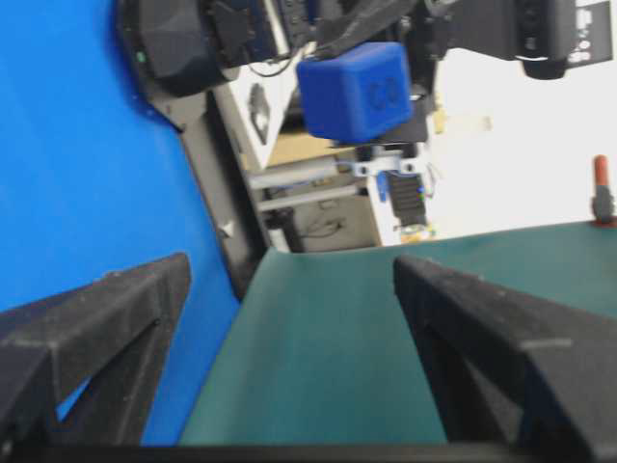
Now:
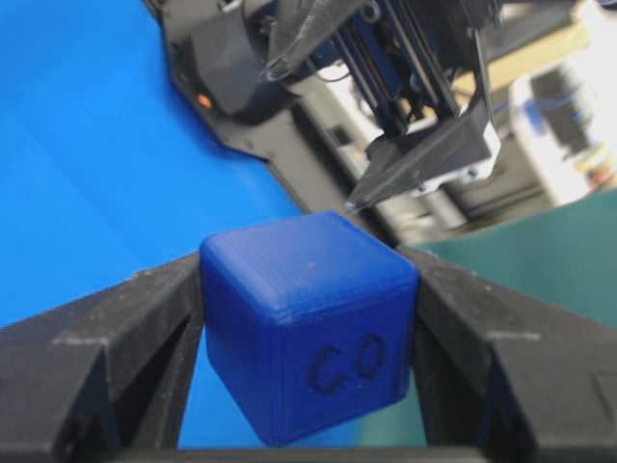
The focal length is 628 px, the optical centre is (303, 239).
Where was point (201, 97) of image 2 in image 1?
[138, 54]
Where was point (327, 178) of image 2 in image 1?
[222, 168]
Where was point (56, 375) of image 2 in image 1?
on the gripper
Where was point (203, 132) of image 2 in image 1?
[131, 86]
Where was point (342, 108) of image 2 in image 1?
[239, 115]
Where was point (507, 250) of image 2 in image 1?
[365, 269]
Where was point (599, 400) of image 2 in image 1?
on the gripper
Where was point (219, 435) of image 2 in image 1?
hidden
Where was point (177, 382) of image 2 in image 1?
on the gripper
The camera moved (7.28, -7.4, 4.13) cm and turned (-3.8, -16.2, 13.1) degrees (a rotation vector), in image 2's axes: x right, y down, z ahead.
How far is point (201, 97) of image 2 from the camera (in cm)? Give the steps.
Same point in image 1: (138, 54)
Lens distortion: small
With the camera's turn undone = (138, 54) rotated by (3.8, 16.2, -13.1) degrees = (275, 38)
Shift in x = 275 - 201 = 74 px
Pixels from centre = 275 - 303 = -28 px
Depth = (focal length * move right - pixels from centre * move ahead) / shift = (628 * 7.28 - (-28) * 4.13) / 74 = (4571.84 - (-115.64)) / 74 = 4687.48 / 74 = 63.3 cm
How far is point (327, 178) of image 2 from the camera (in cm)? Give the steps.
Same point in image 1: (222, 168)
Lens distortion: small
With the camera's turn undone = (222, 168) rotated by (3.8, 16.2, -13.1) degrees = (380, 126)
Shift in x = 380 - 327 = 53 px
Pixels from centre = 380 - 303 = 77 px
Depth = (focal length * move right - pixels from centre * move ahead) / shift = (628 * 7.28 - 77 * 4.13) / 53 = (4571.84 - 318.01) / 53 = 4253.83 / 53 = 80.3 cm
